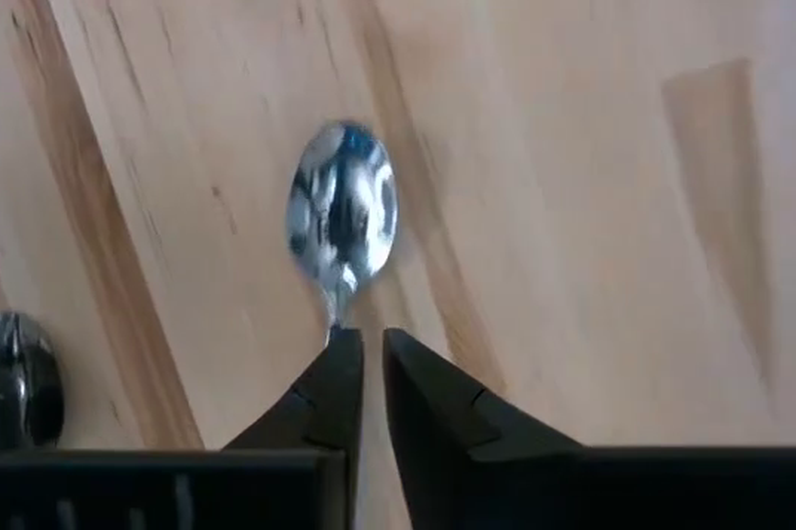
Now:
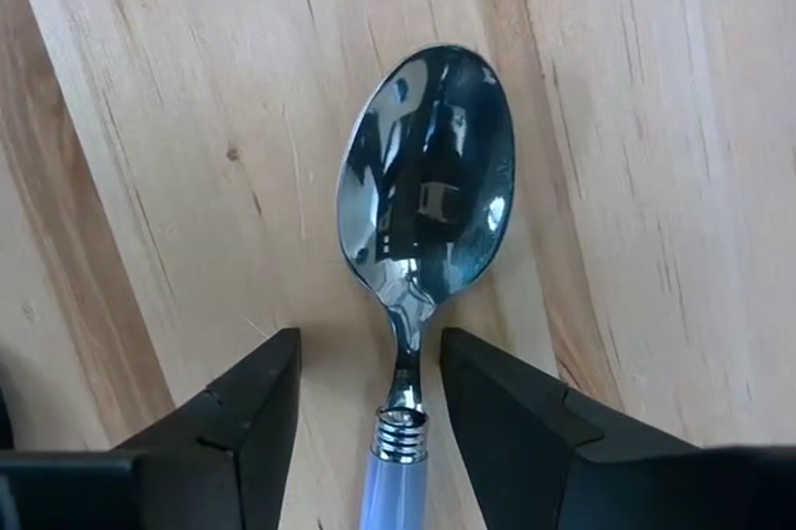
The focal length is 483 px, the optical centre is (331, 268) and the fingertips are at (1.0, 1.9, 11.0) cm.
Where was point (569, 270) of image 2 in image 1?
[445, 262]
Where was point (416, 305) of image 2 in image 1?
[342, 287]
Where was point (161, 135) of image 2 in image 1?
[167, 181]
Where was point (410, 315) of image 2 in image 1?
[338, 292]
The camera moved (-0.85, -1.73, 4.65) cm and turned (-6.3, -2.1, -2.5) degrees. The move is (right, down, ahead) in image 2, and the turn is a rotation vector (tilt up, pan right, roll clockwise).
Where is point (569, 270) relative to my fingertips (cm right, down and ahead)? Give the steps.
Match in image 1: (445, 262)
Lens distortion: small
With the camera's turn undone = (445, 262) rotated by (6.3, 2.1, 2.5) degrees = (466, 214)
Shift in x = 466 - 569 = -103 px
Pixels from centre = 466 - 331 = 135 px
Depth = (focal length × move right - pixels from centre × move ahead) / shift = (483 × (-0.85) - 135 × 4.65) / (-103) = (-410.55 - 627.75) / (-103) = -1038.3 / (-103) = 10.1 cm
Right of the camera = (x - centre x) × depth / focal length = (569 - 331) × 10.1 / 483 = 5.0 cm
Down from the camera = (y - centre y) × depth / focal length = (270 - 268) × 10.1 / 483 = 0.0 cm
From the fingertips = (right, down, depth) - fingertips = (5.0, 0.0, 10.1) - (1.0, 1.9, 11.0) = (4.0, -1.9, -0.9) cm
Would the fingertips close on that exact spot? no
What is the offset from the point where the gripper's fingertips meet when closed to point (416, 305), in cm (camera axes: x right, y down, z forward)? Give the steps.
Match in image 1: (342, 287)
Lens distortion: small
With the camera's turn undone = (342, 287) rotated by (6.3, 2.1, 2.5) degrees = (360, 235)
Shift in y = 235 - 305 = -70 px
Pixels from centre = 235 - 268 = -33 px
Depth = (focal length × move down - pixels from centre × move ahead) / shift = (483 × (-1.73) - (-33) × 4.65) / (-70) = (-835.59 - (-153.45)) / (-70) = -682.14 / (-70) = 9.7 cm
Right of the camera = (x - centre x) × depth / focal length = (416 - 331) × 9.7 / 483 = 1.7 cm
Down from the camera = (y - centre y) × depth / focal length = (305 - 268) × 9.7 / 483 = 0.7 cm
From the fingertips = (right, down, depth) - fingertips = (1.7, 0.7, 9.7) - (1.0, 1.9, 11.0) = (0.7, -1.2, -1.3) cm
Would the fingertips close on that exact spot? maybe
